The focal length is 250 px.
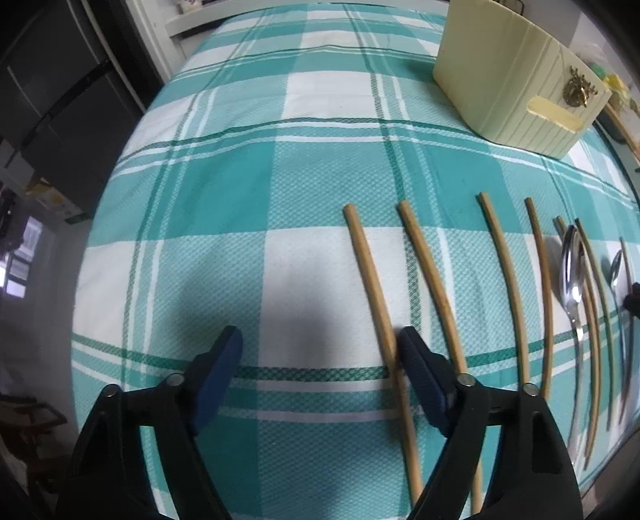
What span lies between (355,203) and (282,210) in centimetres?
4.2

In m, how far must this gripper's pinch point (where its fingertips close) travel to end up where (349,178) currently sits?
0.092

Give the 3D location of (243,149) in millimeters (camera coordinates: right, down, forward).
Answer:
(-54, -84, 159)

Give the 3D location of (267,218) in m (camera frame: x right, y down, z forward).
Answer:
(-0.029, -0.027, 0.139)

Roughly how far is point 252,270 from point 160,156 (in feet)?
0.472

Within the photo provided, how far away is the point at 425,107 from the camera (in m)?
0.170

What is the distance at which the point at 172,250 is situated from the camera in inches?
5.36

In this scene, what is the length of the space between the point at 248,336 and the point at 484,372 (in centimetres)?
13.0

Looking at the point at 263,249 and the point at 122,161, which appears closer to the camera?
the point at 263,249

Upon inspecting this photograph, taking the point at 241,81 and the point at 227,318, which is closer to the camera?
the point at 227,318

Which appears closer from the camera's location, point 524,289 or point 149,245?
point 524,289

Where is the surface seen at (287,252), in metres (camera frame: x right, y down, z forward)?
(-0.016, -0.007, 0.132)

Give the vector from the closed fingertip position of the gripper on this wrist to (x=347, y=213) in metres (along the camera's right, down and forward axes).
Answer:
(0.017, -0.064, 0.007)

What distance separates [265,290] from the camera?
126mm

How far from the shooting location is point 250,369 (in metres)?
0.113

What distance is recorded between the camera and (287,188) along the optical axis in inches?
5.71

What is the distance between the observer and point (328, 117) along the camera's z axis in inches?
6.52

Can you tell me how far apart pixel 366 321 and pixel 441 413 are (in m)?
0.061

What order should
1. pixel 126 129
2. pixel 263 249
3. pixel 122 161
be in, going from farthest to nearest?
pixel 126 129
pixel 122 161
pixel 263 249

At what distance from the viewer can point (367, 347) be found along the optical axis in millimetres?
114

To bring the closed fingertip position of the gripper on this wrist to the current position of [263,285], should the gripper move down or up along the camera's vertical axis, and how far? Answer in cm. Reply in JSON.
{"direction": "up", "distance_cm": 2.4}

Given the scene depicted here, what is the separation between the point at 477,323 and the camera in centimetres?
11.3

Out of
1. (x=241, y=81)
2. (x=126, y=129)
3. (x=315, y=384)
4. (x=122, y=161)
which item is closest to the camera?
(x=315, y=384)

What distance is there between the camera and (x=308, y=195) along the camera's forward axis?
5.63 inches

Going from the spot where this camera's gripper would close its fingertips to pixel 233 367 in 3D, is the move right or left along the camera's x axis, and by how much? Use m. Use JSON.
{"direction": "left", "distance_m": 0.036}

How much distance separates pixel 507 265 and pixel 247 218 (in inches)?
6.40

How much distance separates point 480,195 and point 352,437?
16.6cm
